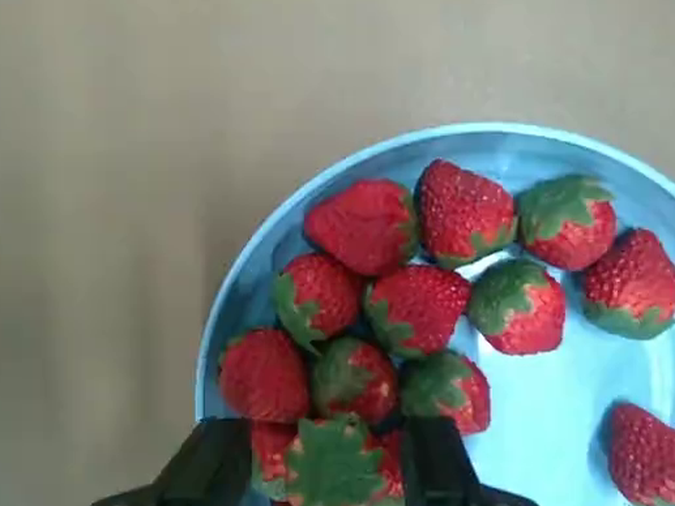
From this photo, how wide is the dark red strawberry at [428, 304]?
3.2 cm
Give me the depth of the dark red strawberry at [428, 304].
16.4 cm
